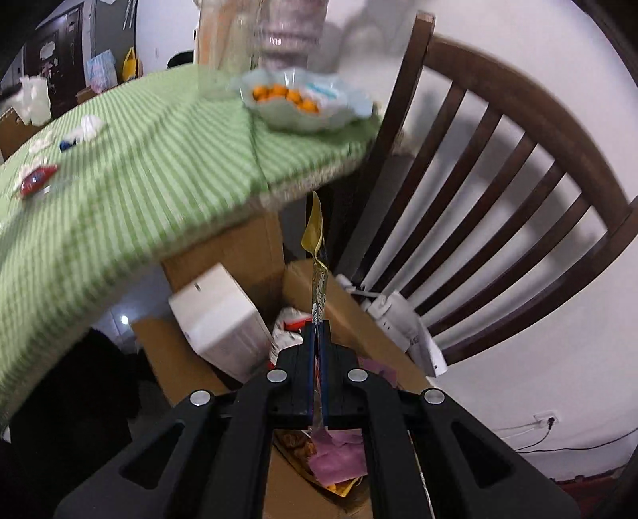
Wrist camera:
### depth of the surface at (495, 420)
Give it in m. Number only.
0.582

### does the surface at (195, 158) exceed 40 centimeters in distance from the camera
no

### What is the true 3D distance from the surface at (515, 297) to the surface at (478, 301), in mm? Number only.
79

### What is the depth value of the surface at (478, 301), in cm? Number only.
33.0

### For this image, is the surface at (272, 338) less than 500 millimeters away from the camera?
yes

